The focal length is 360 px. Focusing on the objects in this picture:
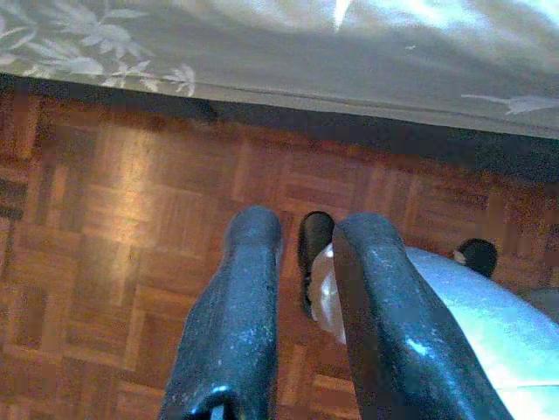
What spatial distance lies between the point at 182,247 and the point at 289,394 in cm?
35.3

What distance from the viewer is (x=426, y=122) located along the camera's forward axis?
38.7 cm

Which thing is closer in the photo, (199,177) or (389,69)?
(389,69)

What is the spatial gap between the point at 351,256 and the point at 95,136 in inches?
27.88

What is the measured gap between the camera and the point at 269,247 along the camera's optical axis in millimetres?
80

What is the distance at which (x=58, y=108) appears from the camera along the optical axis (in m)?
0.667

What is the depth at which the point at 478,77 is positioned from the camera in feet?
0.930

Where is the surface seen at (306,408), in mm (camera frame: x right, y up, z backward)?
(51, -387, -691)

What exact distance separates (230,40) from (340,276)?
0.253m

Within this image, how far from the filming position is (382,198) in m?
0.655

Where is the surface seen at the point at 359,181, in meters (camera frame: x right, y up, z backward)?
(0.146, 0.053, -0.653)

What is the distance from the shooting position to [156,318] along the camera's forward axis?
2.254 feet

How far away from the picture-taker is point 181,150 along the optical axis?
0.667 meters

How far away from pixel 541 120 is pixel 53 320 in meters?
0.839

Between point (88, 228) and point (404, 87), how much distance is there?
616 mm

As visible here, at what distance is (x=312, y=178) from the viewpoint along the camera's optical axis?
2.163 ft

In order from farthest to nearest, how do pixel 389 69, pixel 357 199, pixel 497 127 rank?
1. pixel 357 199
2. pixel 497 127
3. pixel 389 69

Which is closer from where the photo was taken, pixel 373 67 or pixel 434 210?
pixel 373 67

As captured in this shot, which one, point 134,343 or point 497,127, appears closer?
point 497,127

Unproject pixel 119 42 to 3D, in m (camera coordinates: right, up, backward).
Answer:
(-0.150, 0.156, -0.329)

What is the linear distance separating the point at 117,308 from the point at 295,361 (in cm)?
35.9

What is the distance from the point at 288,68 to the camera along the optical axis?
318mm

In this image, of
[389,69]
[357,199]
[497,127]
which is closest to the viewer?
[389,69]
